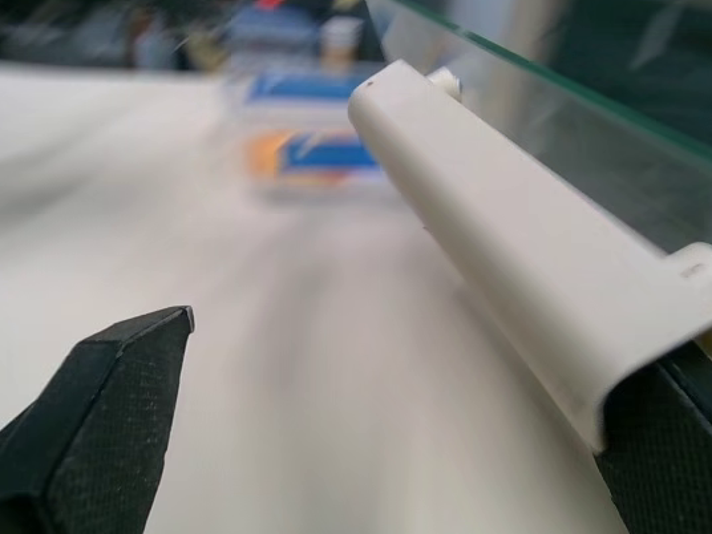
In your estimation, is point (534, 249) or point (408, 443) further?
point (408, 443)

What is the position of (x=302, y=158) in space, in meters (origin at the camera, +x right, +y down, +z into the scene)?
(-0.038, -0.076, 0.372)

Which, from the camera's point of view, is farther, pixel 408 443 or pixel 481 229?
pixel 408 443

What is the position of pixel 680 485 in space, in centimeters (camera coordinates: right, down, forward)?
(4.1, 2.8, 6.5)

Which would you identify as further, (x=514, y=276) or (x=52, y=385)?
(x=514, y=276)

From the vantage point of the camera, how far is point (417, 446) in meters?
0.238

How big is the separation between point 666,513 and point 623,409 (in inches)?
0.55

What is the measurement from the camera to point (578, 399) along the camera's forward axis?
0.077m

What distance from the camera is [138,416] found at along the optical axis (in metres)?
0.075

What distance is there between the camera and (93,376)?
0.067m

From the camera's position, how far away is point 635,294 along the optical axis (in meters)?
0.075

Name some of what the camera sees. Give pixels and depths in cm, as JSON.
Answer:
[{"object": "handle", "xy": [517, 245], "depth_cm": 9.7}]

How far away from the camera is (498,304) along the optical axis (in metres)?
0.099

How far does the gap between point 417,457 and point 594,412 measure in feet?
0.563

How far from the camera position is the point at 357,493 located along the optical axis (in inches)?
8.44

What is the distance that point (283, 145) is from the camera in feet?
1.219

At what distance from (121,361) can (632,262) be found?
0.247ft
